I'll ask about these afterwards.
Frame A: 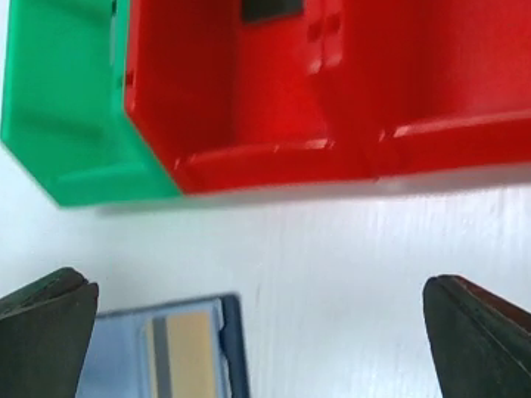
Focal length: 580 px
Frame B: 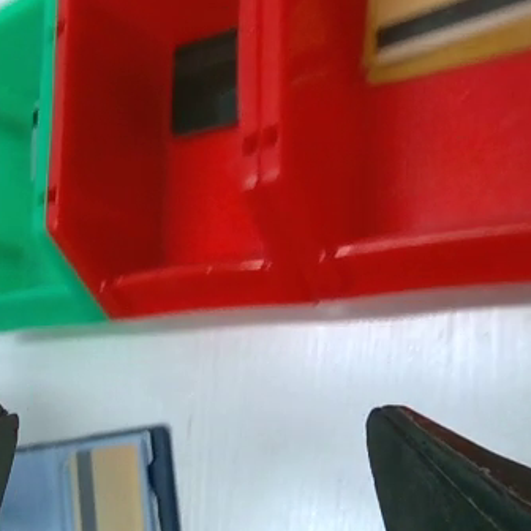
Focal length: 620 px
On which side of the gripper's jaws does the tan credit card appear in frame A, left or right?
left
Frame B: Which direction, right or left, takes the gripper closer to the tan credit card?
left
